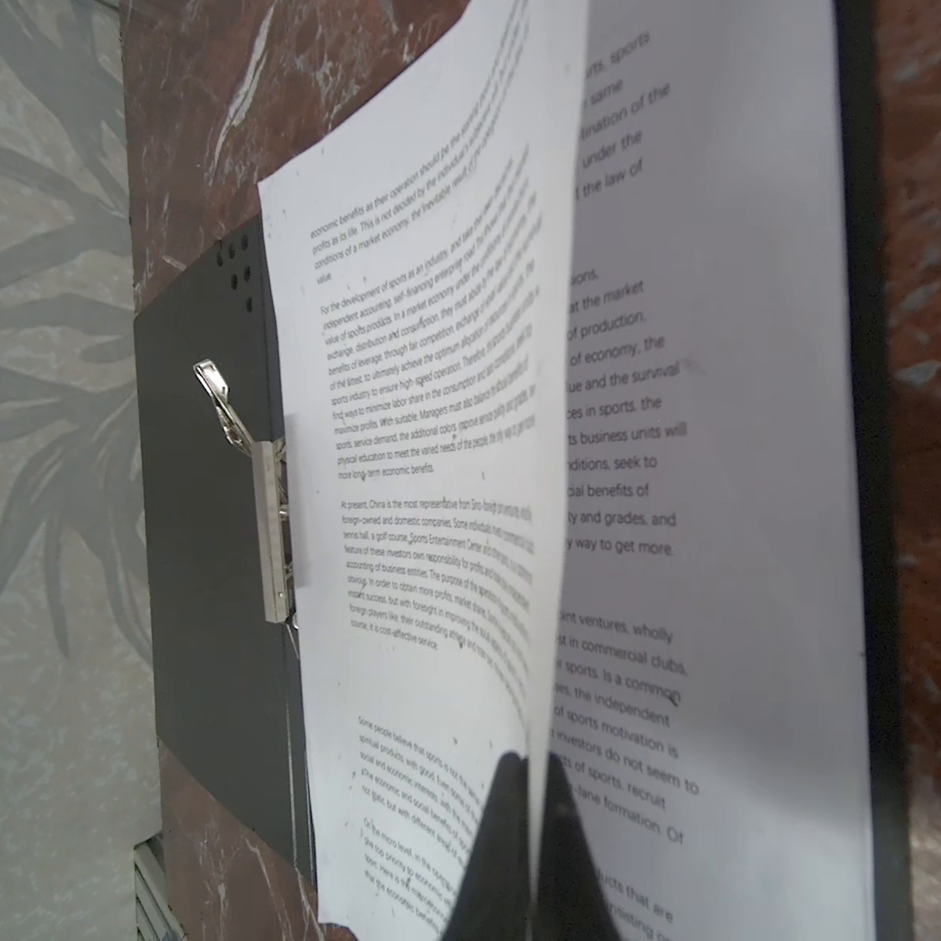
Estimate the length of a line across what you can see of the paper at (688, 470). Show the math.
Physical size ~ 6.4 cm
Opposite edges: (569, 474), (854, 466)
Size in pixels = sqrt((854 - 569)**2 + (474 - 466)**2) = 285 px
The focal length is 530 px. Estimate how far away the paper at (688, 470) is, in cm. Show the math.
Depth = focal length * physical size / size in pixels = 530 * 6.4 / 285 = 11.9 cm
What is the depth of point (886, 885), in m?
0.10
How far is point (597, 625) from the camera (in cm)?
13.9
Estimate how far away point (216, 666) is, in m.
0.32
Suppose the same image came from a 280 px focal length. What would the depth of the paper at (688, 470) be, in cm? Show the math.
Depth = focal length * physical size / size in pixels = 280 * 6.4 / 285 = 6.3 cm
